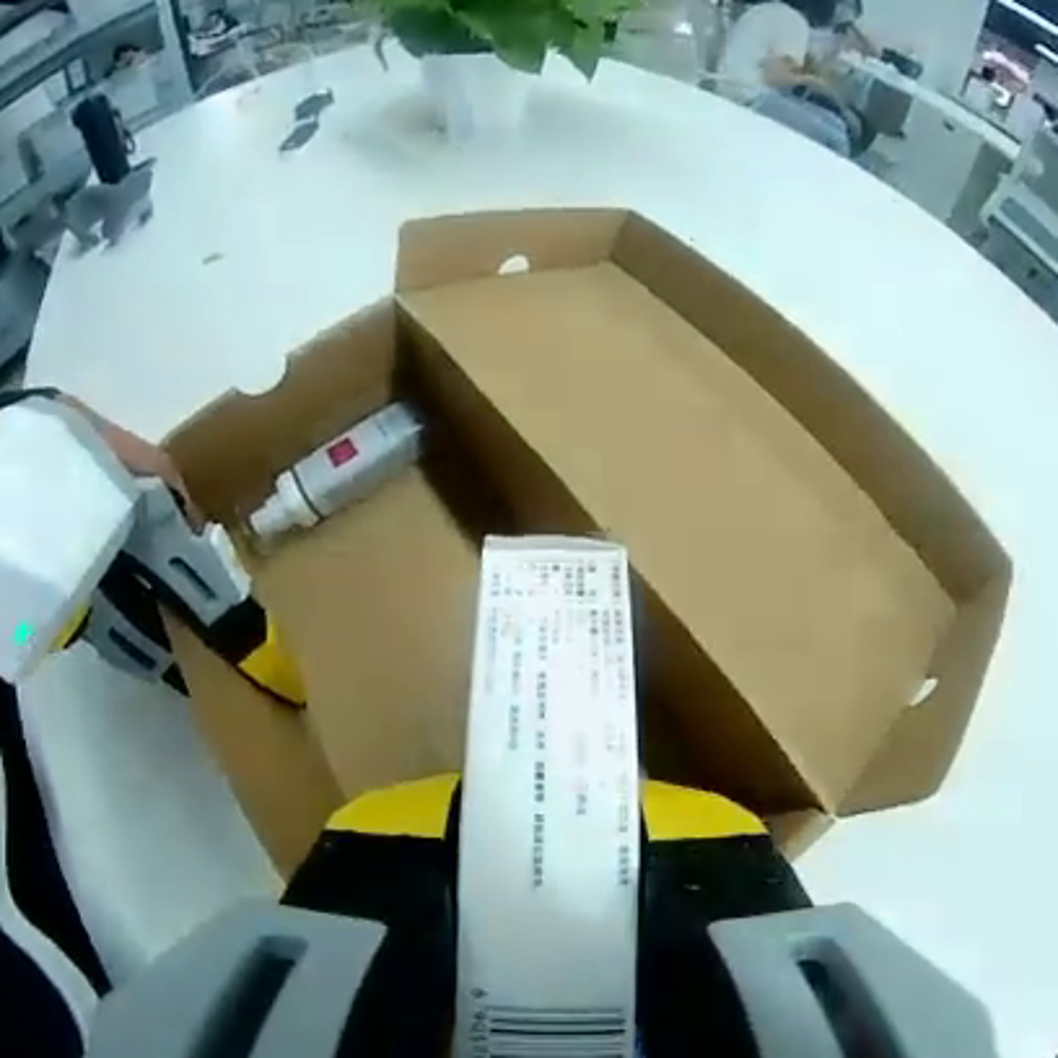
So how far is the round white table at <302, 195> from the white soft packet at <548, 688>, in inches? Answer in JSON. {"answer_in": 26}
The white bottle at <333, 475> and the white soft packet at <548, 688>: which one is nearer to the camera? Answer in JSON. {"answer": "white soft packet"}
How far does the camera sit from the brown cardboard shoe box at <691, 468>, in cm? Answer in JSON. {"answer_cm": 23}
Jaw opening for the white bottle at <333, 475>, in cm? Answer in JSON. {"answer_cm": 4}
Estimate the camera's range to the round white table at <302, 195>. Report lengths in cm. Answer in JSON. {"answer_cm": 52}
